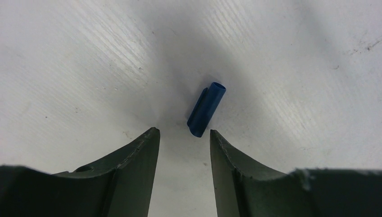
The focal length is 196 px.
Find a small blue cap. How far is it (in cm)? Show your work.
Location: (206, 110)
Edges: (191, 133), (218, 83)
Apparent size = √((218 - 191)² + (133 - 83)²) = 57 px
Physical size ≈ 4.4 cm
Distance = focal length × physical size / apparent size = 196 × 4.4 / 57 = 15.1 cm
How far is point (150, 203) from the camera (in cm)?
20.0
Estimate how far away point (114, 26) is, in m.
0.122
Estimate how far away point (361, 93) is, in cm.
14.4
